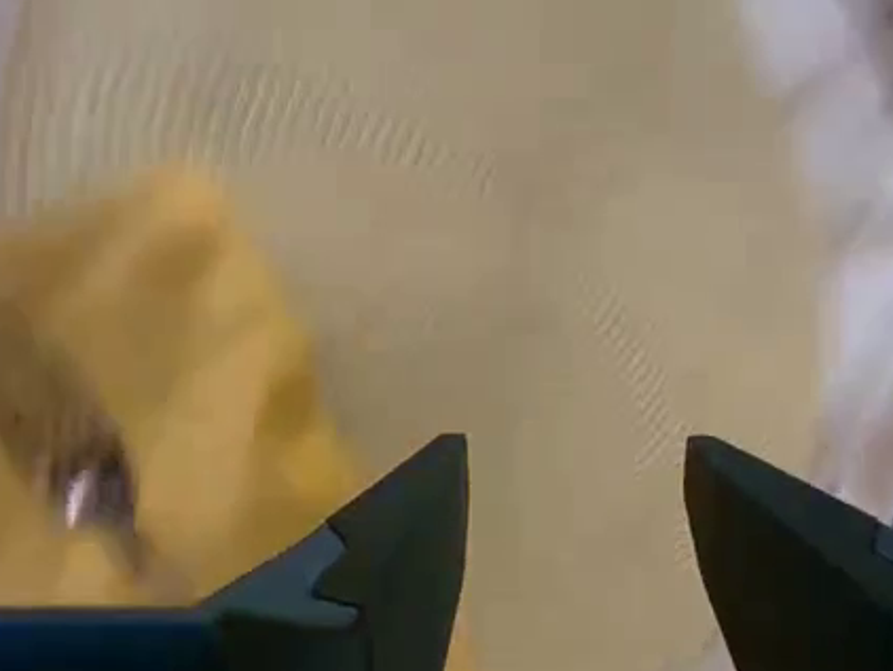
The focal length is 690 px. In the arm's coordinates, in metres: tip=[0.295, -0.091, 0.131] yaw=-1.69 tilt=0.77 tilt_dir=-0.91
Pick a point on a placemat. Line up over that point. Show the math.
Placemat: at (570, 259)
Going straight down, the gripper lands at: (302, 465)
Gap right in the image: about 0.118 m
Gap up in the image: about 0.090 m
Image right, in the arm's axes = (cos(yaw), sin(yaw)) = (cos(-1.69), sin(-1.69)) = (-0.119, -0.993)
Image up, in the arm's axes = (-sin(yaw), cos(yaw)) = (0.993, -0.119)
Move = gap right * image right + gap up * image up = 0.118 * (-0.119, -0.993) + 0.090 * (0.993, -0.119) = (0.075, -0.128) m
New position = tip + move = (0.295, -0.091) + (0.075, -0.128) = (0.370, -0.219) m
Distance to move = sqrt(0.075^2 + (-0.128)^2) = 0.148 m
Lined up before the move (within 0.02 m)? 0.148 >= 0.02, so no
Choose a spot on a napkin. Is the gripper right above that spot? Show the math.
Napkin: at (83, 451)
Going straight down, the gripper lands at: (302, 465)
Gap right in the image: about -0.061 m
Gap up in the image: about 0.004 m
Image right, in the arm's axes = (cos(yaw), sin(yaw)) = (cos(-1.69), sin(-1.69)) = (-0.119, -0.993)
Image up, in the arm's axes = (-sin(yaw), cos(yaw)) = (0.993, -0.119)
Move = gap right * image right + gap up * image up = -0.061 * (-0.119, -0.993) + 0.004 * (0.993, -0.119) = (0.011, 0.060) m
New position = tip + move = (0.295, -0.091) + (0.011, 0.060) = (0.306, -0.031) m
Distance to move = sqrt(0.011^2 + 0.060^2) = 0.061 m
Lined up (within 0.02 m)? 0.061 >= 0.02, so no
